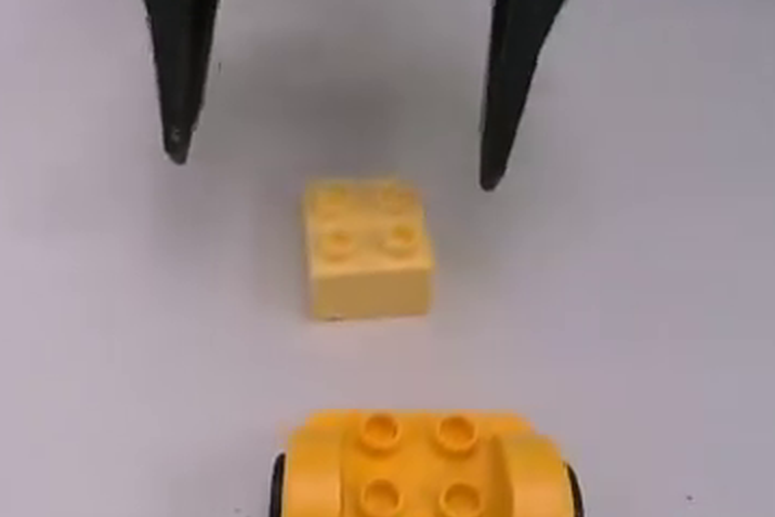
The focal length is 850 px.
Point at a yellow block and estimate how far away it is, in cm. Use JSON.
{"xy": [366, 254], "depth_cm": 22.7}
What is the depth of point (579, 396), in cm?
21.1
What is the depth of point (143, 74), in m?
0.321
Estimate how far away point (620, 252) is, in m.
0.243
